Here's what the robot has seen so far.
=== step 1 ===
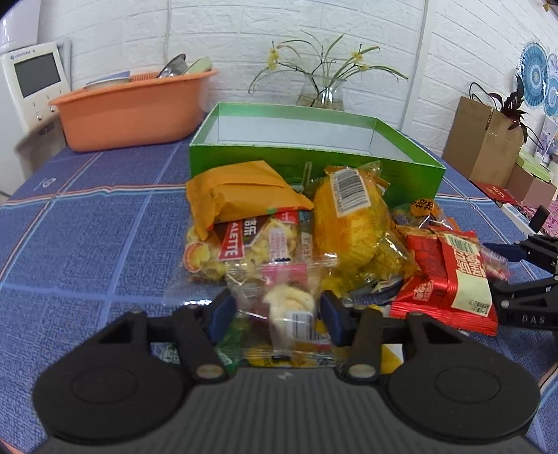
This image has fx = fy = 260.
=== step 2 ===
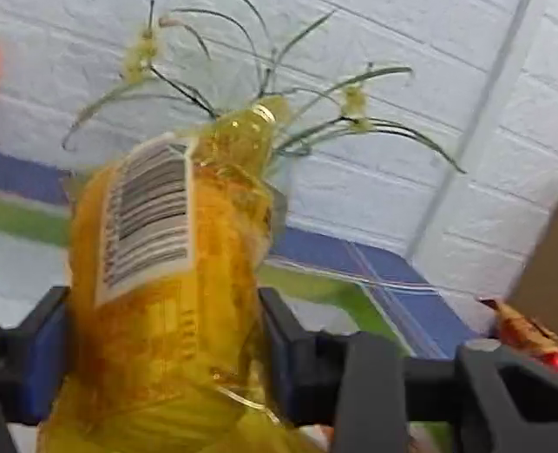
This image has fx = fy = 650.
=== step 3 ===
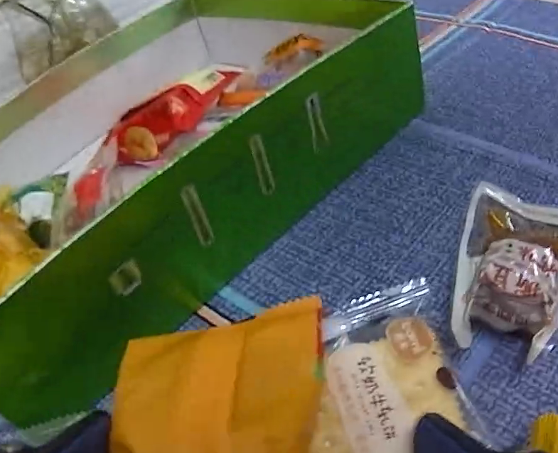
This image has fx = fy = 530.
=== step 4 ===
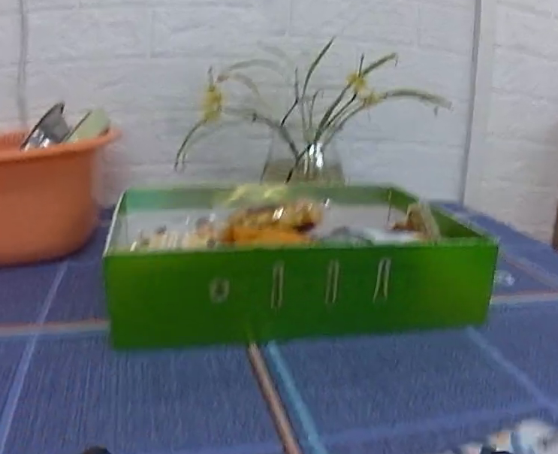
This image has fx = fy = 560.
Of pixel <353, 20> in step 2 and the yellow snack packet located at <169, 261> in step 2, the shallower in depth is the yellow snack packet located at <169, 261> in step 2.
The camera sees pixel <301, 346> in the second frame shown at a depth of 110 millimeters.
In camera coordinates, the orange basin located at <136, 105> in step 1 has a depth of 310 millimeters.
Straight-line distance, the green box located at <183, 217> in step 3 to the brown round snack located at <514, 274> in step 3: 121 millimeters.
